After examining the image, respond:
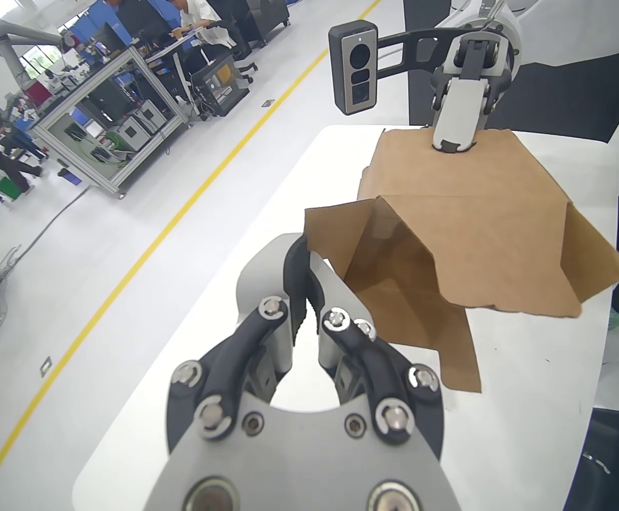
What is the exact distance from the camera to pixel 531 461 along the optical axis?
0.739ft

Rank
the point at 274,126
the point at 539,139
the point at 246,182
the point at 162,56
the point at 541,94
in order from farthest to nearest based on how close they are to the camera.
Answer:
the point at 162,56
the point at 274,126
the point at 246,182
the point at 541,94
the point at 539,139

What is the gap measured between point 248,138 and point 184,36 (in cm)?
129.6

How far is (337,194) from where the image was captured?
1.685ft

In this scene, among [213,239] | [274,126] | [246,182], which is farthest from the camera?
[274,126]

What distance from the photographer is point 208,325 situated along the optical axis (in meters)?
0.461

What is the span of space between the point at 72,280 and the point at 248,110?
7.617 ft

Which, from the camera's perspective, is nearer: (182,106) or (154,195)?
(154,195)

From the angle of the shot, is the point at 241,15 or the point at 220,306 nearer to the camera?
the point at 220,306

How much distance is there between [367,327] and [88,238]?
3.121 metres

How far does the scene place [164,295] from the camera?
4.960 feet

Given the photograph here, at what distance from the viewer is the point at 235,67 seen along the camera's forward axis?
258.7 centimetres

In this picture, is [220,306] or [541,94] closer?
[220,306]

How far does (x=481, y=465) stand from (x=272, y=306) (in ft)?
1.060

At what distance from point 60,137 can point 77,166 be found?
0.274 m

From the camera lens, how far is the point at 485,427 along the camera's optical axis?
0.842 feet

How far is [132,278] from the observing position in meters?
1.706

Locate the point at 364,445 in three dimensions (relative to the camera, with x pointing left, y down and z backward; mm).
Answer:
(-14, 49, -61)

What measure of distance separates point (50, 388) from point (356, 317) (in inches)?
96.27

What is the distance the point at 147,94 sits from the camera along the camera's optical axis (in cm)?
254.3

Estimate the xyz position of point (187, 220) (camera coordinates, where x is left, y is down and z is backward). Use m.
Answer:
(0.940, -0.273, -1.822)

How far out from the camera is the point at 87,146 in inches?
83.69

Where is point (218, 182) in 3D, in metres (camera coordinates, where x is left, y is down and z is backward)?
(0.745, -0.591, -1.932)
